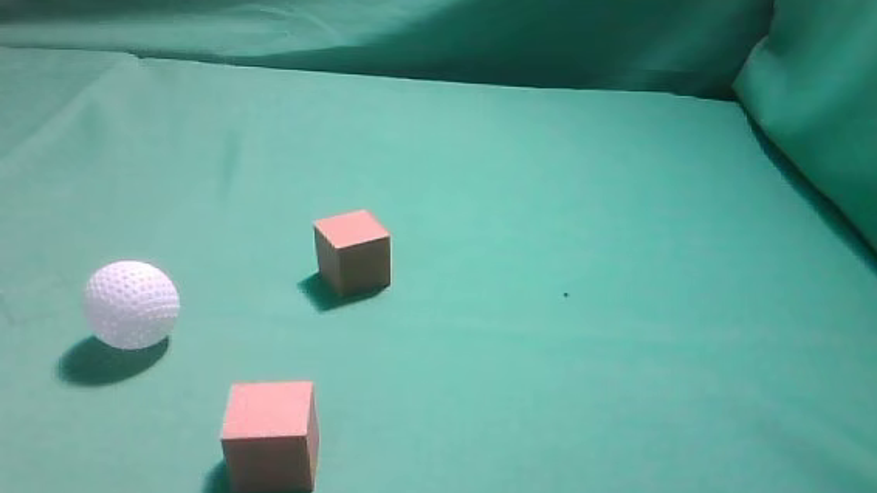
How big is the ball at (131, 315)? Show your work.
True size ≈ 3.9 cm
Edge pixels: (131, 261), (131, 351)
Size in pixels = 351 − 261 = 90 px
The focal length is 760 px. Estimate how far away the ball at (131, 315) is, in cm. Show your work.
Distance = focal length × true size ÷ size in pixels = 760 × 3.9 ÷ 90 = 32.9 cm
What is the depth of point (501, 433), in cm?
30.6
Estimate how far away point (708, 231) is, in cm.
43.6
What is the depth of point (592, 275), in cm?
39.9
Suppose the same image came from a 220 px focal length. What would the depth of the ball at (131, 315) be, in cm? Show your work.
Distance = focal length × true size ÷ size in pixels = 220 × 3.9 ÷ 90 = 9.5 cm
